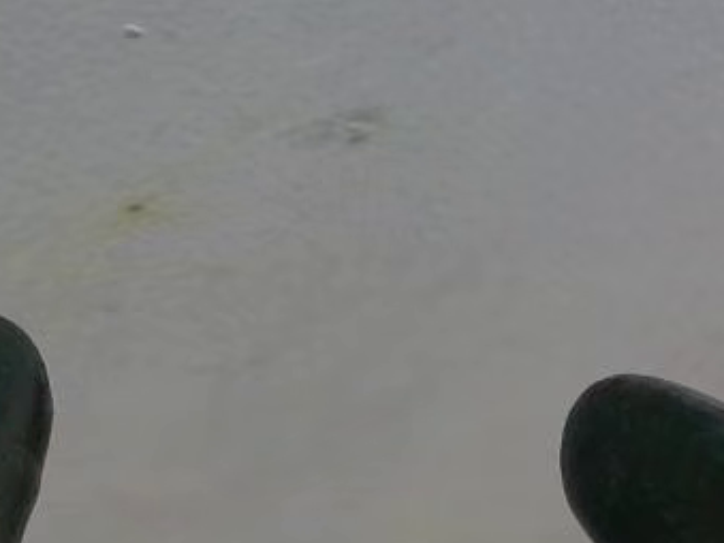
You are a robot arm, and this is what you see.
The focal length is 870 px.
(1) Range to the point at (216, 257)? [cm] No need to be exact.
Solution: about 31 cm
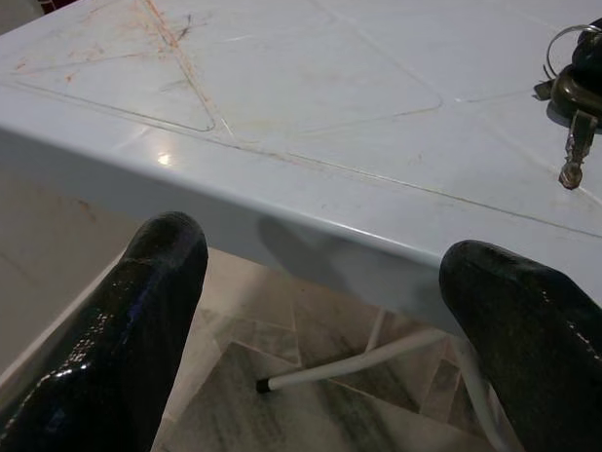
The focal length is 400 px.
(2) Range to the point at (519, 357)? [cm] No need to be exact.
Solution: about 7 cm
